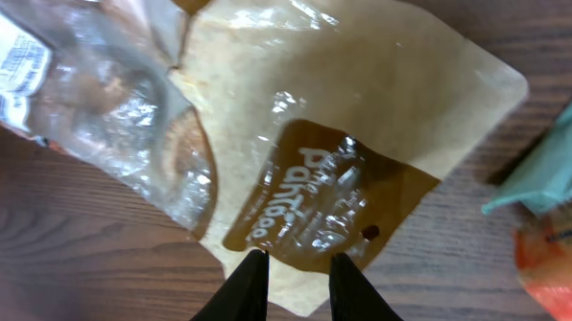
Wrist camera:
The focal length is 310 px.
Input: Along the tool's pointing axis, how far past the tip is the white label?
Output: About 6.2 centimetres.
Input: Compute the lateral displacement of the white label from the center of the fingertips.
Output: Left: 11.6 centimetres.
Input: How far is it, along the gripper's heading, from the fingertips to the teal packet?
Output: About 0.6 centimetres.
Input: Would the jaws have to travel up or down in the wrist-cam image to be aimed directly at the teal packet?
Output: Up.
